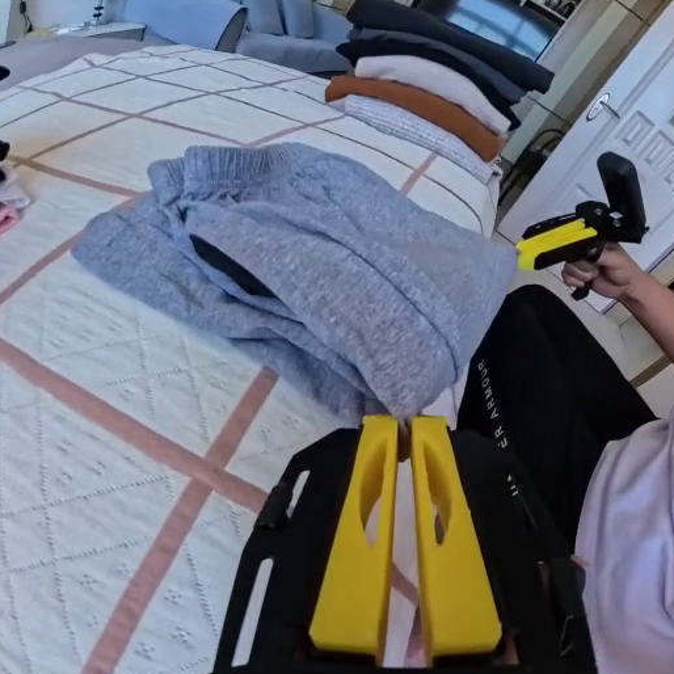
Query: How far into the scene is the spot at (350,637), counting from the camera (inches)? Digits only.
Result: 2.0
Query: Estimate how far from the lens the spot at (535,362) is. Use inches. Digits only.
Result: 18.2
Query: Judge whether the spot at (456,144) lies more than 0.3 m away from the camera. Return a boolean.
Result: true
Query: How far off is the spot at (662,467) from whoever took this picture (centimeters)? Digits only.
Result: 25.2
